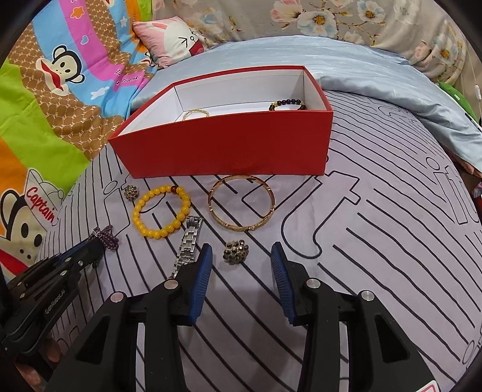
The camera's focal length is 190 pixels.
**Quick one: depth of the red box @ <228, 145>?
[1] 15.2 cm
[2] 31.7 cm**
1

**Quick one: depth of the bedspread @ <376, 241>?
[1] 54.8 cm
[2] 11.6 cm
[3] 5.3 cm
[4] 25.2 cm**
2

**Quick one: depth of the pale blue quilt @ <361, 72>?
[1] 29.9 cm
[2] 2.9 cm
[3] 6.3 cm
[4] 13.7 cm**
1

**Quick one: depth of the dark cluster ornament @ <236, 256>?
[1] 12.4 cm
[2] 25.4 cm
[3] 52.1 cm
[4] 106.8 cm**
1

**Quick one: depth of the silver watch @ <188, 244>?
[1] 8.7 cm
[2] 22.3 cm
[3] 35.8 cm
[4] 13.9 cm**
4

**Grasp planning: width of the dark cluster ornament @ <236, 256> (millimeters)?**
18 mm

